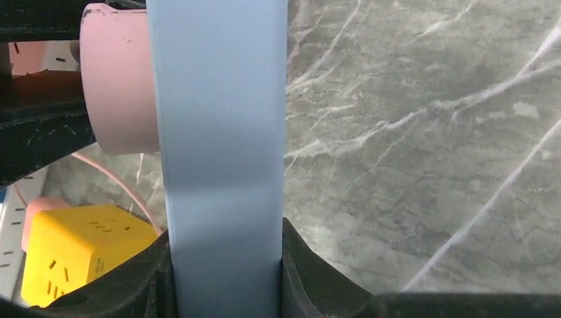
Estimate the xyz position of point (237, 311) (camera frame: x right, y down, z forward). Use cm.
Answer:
(-1.1, 3.8, 10.0)

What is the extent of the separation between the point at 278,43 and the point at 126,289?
2.25 inches

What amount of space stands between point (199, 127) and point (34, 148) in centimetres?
4.9

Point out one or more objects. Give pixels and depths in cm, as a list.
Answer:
- yellow cube socket (81, 250): 20.4 cm

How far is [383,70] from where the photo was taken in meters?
0.19

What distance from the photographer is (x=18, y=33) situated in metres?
0.09

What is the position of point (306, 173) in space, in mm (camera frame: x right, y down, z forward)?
(13, 7, 208)

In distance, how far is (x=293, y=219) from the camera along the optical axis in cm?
21.2

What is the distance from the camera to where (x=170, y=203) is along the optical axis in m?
0.09

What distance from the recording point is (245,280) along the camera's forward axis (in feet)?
0.32

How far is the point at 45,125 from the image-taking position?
100 mm

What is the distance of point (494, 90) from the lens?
6.68 inches

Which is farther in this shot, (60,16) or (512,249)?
(512,249)

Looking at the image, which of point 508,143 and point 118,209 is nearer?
point 508,143

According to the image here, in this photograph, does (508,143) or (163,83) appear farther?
(508,143)

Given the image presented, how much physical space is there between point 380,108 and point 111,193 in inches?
7.64

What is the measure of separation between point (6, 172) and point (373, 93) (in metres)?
0.15

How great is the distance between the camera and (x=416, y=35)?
0.18 m
